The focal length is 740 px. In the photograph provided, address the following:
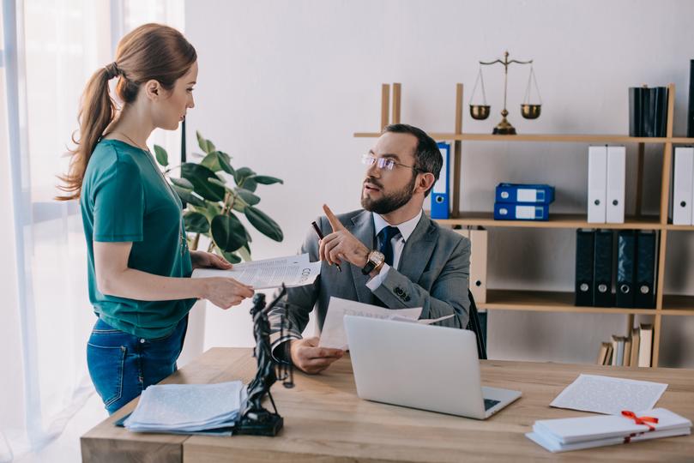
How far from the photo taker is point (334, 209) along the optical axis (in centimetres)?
386

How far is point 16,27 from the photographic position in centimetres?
266

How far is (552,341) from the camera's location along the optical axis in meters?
3.76

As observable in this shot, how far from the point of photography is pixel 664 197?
3312 millimetres

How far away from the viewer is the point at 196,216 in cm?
337

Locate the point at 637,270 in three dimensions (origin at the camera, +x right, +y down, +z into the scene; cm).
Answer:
(134, 18, 339)

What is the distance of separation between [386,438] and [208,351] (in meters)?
0.79

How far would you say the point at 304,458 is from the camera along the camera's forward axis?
137cm

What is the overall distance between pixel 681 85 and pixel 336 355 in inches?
103

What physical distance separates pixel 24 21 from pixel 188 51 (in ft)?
3.94

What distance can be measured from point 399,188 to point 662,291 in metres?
1.91

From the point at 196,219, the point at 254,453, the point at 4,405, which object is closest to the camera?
the point at 254,453

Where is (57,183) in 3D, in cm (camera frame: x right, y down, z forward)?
(-117, -20, 297)

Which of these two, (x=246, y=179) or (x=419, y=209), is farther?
(x=246, y=179)

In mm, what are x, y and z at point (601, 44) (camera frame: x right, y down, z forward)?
(1234, -908, 3568)

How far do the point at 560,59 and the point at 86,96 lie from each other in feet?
8.22

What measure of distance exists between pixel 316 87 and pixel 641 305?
1.91 meters

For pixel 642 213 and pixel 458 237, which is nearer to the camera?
pixel 458 237

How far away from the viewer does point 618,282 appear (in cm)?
340

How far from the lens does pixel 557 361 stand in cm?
375

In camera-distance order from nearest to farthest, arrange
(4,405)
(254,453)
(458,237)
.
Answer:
(254,453) → (458,237) → (4,405)

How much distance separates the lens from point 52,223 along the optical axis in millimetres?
2982

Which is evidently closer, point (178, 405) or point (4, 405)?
point (178, 405)
